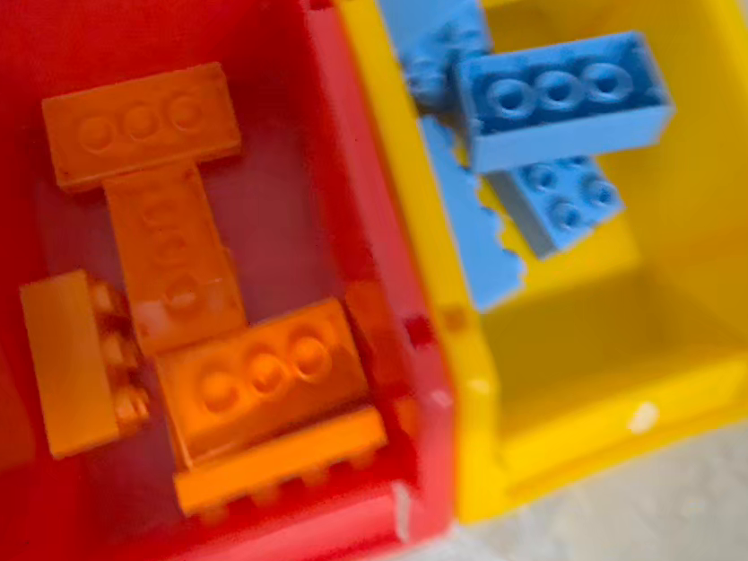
### Would you advise leaving a bigger empty area for the yellow bin seen at (656, 332) than for the orange studded plastic brick seen at (129, 127) on a desk?
A) yes
B) no
A)

### To centre the orange studded plastic brick seen at (129, 127) in the shot, which way should the camera pan, right or left?
A) left
B) right
A)

### If you need the longer item, which of the orange studded plastic brick seen at (129, 127) or the yellow bin seen at (656, 332) should you not choose?
A) the yellow bin
B) the orange studded plastic brick
B)

### Which side of the yellow bin seen at (656, 332) do I nudge, left or right, so it ends up farther from the middle of the image?
A) left
B) right
A)

